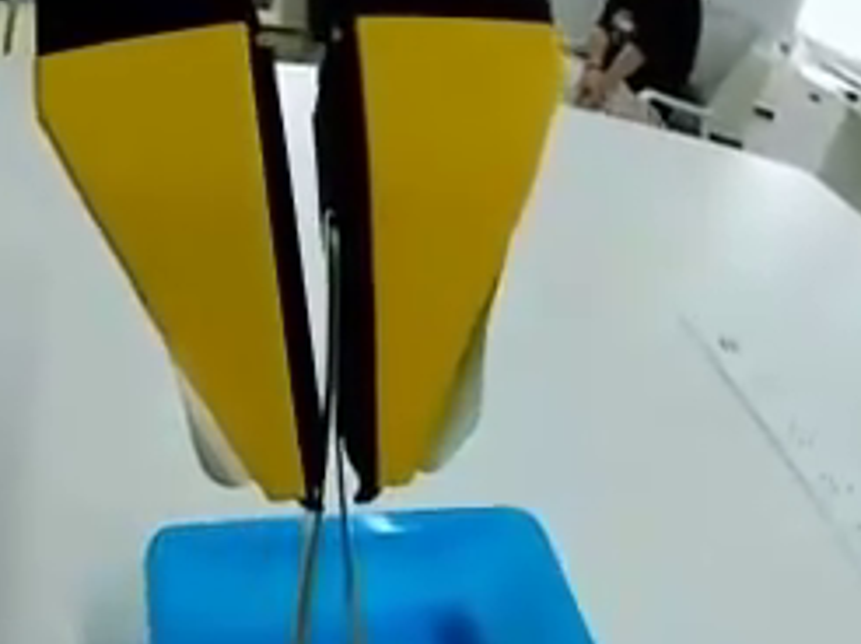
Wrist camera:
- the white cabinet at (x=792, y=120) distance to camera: 2562 mm
